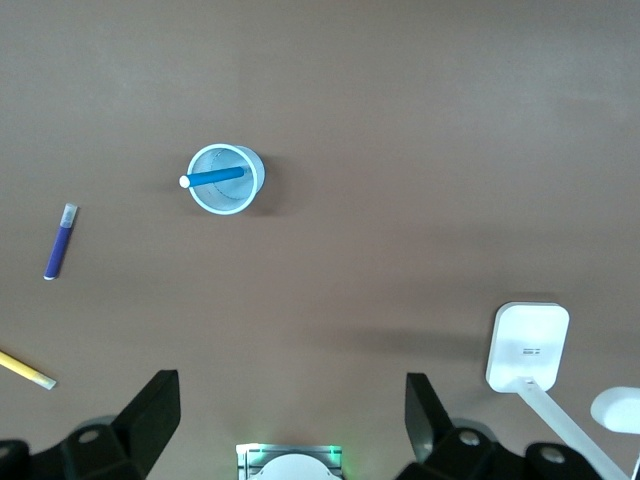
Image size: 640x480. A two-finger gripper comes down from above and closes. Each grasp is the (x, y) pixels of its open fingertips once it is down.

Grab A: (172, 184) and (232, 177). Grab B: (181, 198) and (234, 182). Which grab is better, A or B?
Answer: A

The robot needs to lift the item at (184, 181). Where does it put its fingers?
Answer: [[206, 162], [211, 192]]

